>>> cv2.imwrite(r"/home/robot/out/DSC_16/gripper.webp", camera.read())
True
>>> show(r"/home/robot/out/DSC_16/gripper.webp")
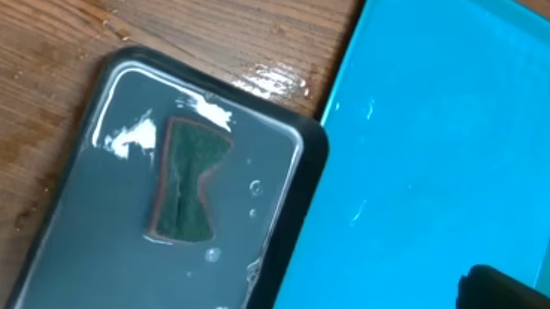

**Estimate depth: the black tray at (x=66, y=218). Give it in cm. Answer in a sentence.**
That's 35.7 cm.

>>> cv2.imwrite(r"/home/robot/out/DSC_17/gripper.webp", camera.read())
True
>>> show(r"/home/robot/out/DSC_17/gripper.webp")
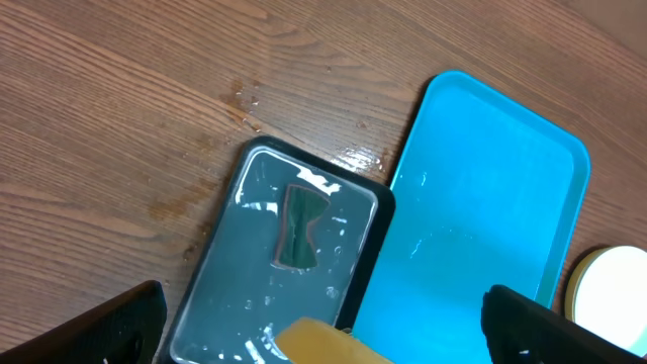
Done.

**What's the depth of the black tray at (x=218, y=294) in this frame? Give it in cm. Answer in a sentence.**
It's 36.5 cm away.

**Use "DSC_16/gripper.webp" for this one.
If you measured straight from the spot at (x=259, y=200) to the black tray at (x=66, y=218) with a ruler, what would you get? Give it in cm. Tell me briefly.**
Somewhere around 15.4 cm.

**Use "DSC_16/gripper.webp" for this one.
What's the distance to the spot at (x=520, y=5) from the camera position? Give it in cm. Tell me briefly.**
Approximately 48.5 cm.

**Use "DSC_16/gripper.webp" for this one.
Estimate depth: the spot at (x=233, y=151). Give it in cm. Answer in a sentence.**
The camera is 40.1 cm from the spot at (x=233, y=151).

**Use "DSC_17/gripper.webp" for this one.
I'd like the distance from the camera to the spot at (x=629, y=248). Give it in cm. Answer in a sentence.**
The depth is 49.6 cm.

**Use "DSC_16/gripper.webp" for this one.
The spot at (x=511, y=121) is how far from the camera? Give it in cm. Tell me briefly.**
50.5 cm.

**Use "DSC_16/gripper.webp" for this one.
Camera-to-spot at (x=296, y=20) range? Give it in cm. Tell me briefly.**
About 42.1 cm.

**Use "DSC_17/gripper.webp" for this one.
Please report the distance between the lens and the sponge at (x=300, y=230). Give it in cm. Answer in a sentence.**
The sponge at (x=300, y=230) sits about 39.1 cm away.

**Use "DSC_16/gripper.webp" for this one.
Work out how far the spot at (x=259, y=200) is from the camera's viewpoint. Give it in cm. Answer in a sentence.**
The camera is 41.1 cm from the spot at (x=259, y=200).

